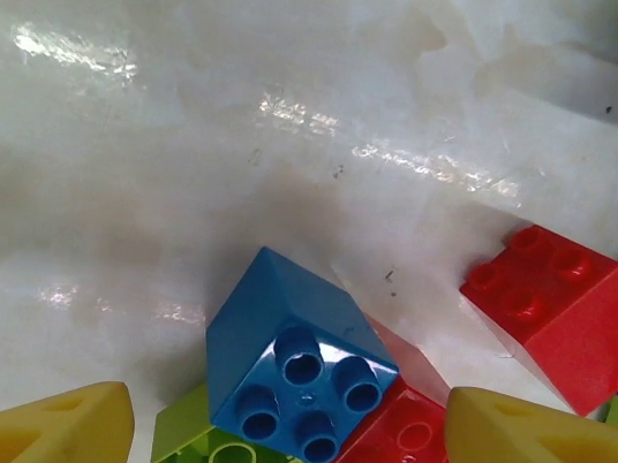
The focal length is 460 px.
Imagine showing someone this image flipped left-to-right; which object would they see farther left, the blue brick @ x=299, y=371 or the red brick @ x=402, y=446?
the red brick
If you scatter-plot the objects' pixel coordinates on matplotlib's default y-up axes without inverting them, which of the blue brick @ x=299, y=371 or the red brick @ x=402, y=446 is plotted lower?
the blue brick
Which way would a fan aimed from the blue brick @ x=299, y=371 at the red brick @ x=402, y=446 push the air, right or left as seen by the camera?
right
